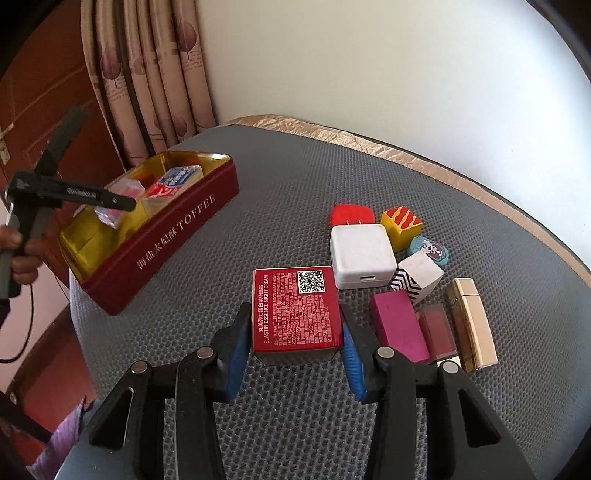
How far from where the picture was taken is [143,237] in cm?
19.8

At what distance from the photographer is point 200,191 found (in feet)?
0.82

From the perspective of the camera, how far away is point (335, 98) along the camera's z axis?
44.2cm

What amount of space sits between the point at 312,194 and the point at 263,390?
0.800 feet

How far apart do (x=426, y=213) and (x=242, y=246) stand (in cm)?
23.9

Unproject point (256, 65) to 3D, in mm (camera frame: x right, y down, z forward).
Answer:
(-109, -543, 501)

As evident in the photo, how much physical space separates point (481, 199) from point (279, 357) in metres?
0.41

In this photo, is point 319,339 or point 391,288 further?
point 391,288

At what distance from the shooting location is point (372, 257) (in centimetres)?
18.2

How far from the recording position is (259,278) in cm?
11.6

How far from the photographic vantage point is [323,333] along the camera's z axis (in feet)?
0.32

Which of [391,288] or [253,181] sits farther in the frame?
[253,181]

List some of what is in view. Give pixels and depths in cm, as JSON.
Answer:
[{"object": "red night cream box", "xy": [297, 308], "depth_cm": 10.5}, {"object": "white charger", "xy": [360, 255], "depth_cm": 18.5}, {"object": "red block", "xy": [351, 214], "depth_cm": 23.8}, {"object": "tin", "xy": [166, 236], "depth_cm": 22.6}, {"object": "pink lipstick", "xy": [440, 332], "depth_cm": 14.0}, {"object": "zigzag block", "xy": [417, 277], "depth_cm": 16.4}]

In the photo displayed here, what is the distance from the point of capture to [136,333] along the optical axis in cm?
16.9

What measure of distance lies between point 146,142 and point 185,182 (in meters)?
0.67

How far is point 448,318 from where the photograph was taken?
6.53 inches

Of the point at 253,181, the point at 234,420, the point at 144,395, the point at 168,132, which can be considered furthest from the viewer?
the point at 168,132

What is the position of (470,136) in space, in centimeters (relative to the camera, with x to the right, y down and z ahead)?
(33.0, -21.4, 29.3)
